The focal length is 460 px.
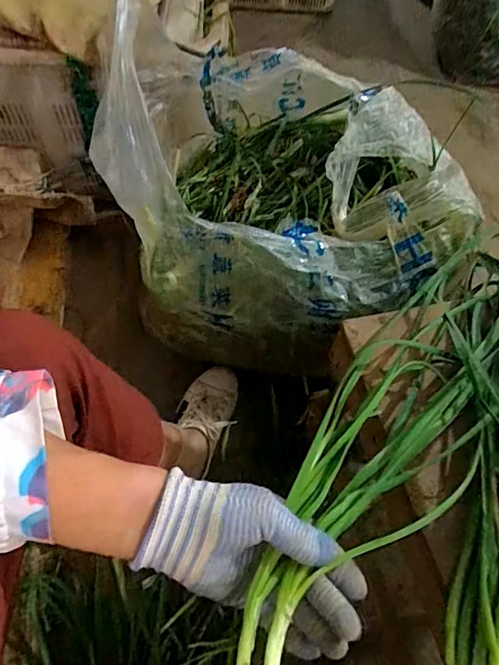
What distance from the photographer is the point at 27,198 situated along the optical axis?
88.3 centimetres

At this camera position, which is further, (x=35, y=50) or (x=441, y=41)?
(x=441, y=41)

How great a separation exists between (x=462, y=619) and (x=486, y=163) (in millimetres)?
1266

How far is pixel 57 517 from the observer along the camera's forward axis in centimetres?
29.4

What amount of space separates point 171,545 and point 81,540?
0.06 meters

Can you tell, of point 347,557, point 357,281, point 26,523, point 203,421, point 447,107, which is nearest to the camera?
point 26,523

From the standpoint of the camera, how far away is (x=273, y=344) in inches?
27.76

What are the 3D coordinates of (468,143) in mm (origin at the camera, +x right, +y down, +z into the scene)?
(621, -538, 1292)

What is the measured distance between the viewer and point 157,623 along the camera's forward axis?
2.117ft

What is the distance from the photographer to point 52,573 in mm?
685

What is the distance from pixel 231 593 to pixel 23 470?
16.6 cm

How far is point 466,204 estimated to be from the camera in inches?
22.02

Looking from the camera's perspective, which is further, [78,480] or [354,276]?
[354,276]

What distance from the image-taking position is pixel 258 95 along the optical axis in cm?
77.9

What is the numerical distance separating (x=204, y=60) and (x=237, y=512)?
711 mm

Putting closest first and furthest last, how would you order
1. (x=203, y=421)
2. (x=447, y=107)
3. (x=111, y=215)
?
(x=203, y=421) < (x=111, y=215) < (x=447, y=107)

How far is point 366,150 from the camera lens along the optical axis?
66.5cm

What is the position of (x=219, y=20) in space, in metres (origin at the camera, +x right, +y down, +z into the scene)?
(-0.055, -0.564, 0.809)

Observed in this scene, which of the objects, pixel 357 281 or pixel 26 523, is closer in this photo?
pixel 26 523

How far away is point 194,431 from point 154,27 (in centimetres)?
71.5

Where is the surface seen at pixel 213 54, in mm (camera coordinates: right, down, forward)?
(-59, -449, 724)

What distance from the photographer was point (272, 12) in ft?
5.59

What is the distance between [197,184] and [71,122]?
11.18 inches
